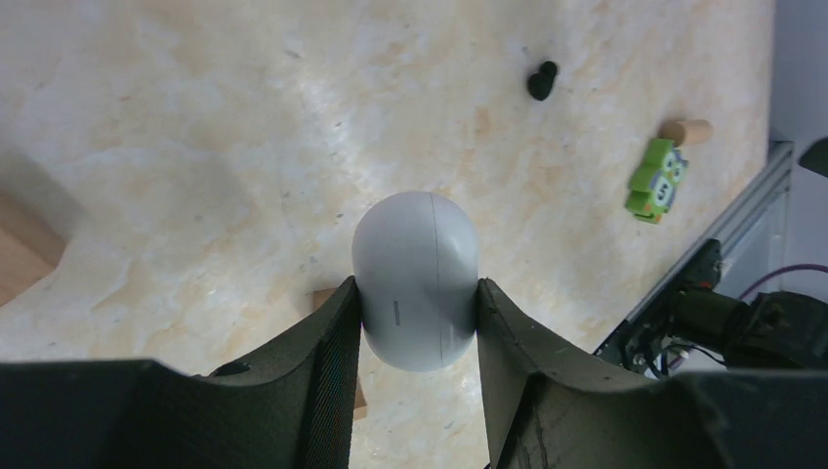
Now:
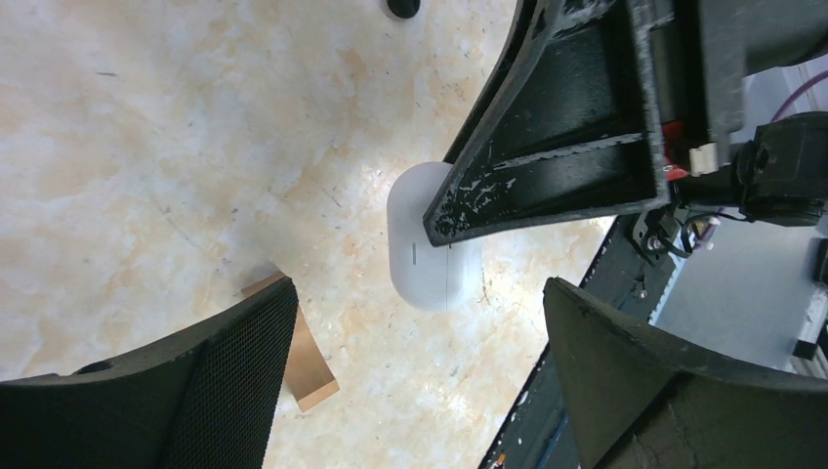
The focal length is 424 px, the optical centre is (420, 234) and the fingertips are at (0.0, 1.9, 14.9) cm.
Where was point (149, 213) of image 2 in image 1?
[270, 192]
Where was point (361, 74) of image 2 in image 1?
[484, 133]
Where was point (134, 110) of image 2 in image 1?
[299, 94]
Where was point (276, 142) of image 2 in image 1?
[398, 166]
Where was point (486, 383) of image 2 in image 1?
[469, 444]
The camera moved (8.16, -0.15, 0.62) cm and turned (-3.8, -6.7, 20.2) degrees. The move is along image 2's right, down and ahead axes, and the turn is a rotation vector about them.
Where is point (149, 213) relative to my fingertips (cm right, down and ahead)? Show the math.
Match in image 1: (270, 192)
Lens distortion: small
Corrected for the turn = (270, 192) rotated by (3.8, 6.7, -20.2) degrees = (312, 210)
Disparity in x = 312 - 149 = 163 px
Pixels from centre = 312 - 420 = -108 px
Depth = (focal length · move right - pixels from centre · move ahead) / disparity = (424 · 8.16 - (-108) · 0.62) / 163 = (3459.84 - (-66.96)) / 163 = 3526.8 / 163 = 21.6 cm
Right of the camera ≈ -14.0 cm
Down from the camera ≈ -1.1 cm
Offset = (right, down, depth) - fingertips = (-14.0, -1.1, 21.6) - (0.0, 1.9, 14.9) = (-14.0, -3.0, 6.7) cm
If I closed now, would that point be between the fingertips? no
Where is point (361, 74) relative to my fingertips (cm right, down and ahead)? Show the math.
Match in image 1: (484, 133)
Lens distortion: small
Corrected for the turn = (484, 133) rotated by (3.8, 6.7, -20.2) degrees = (491, 75)
Disparity in x = 491 - 361 = 130 px
Pixels from centre = 491 - 420 = 71 px
Depth = (focal length · move right - pixels from centre · move ahead) / disparity = (424 · 8.16 - 71 · 0.62) / 130 = (3459.84 - 44.02) / 130 = 3415.82 / 130 = 26.3 cm
Right of the camera = (x - centre x) · depth / focal length = (361 - 420) · 26.3 / 424 = -3.7 cm
Down from the camera = (y - centre y) · depth / focal length = (74 - 234) · 26.3 / 424 = -9.9 cm
Offset = (right, down, depth) - fingertips = (-3.7, -9.9, 26.3) - (0.0, 1.9, 14.9) = (-3.7, -11.8, 11.4) cm
If I closed now, would that point be between the fingertips? no
